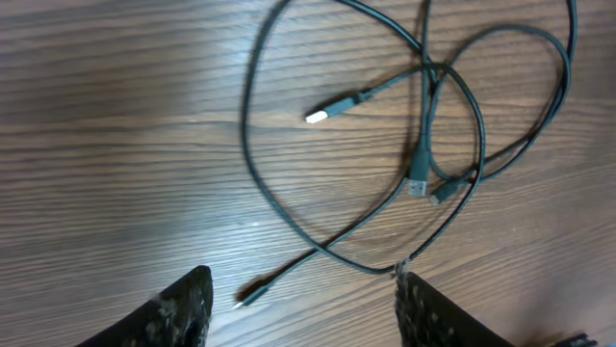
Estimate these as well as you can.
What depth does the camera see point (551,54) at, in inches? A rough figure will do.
11 in

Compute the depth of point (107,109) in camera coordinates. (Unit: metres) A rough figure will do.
0.18 m

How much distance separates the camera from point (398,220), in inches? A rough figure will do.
11 in

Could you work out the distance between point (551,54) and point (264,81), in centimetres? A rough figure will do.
26 cm

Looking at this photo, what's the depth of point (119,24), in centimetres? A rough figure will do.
17 cm

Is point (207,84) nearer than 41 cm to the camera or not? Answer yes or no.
yes

